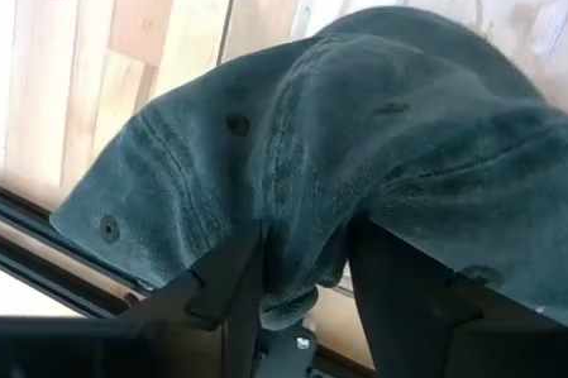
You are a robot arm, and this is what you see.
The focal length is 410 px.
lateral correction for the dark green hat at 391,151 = Right
